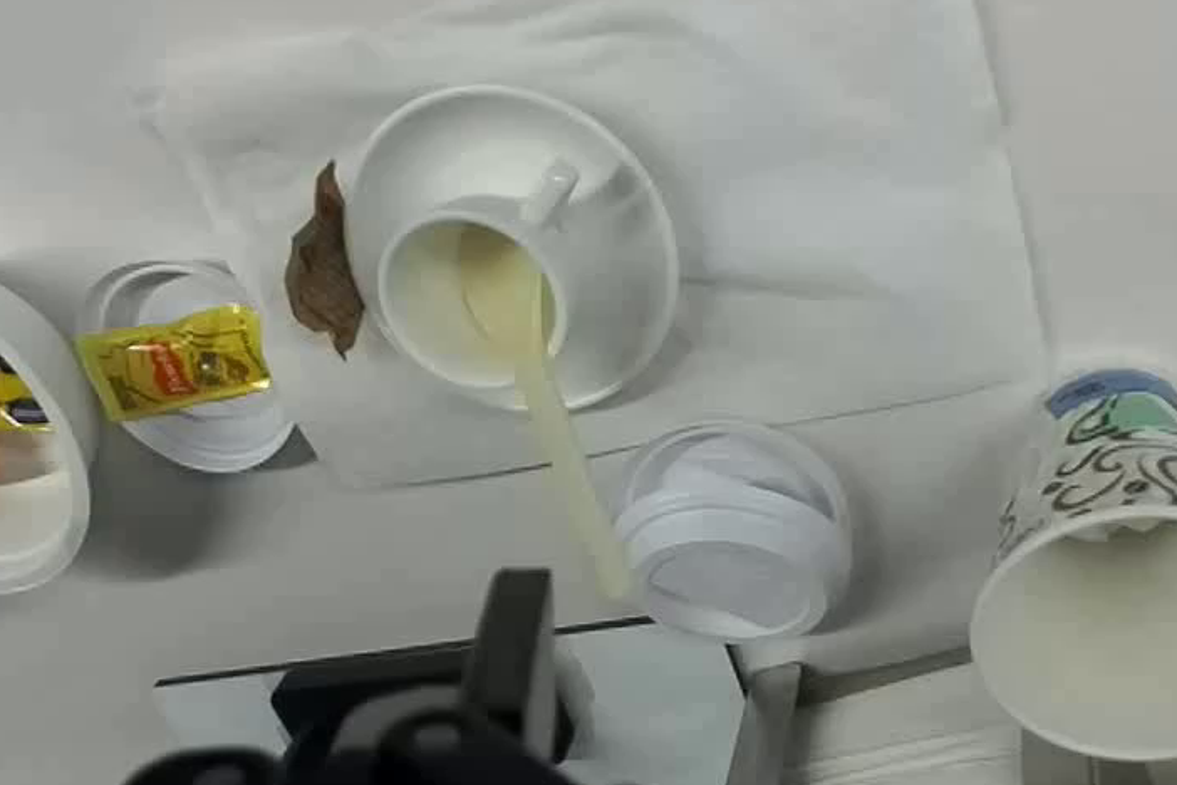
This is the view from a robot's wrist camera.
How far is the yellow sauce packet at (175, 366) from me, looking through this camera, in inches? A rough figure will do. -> around 19 inches
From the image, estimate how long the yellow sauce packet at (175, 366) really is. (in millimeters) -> around 72 millimeters
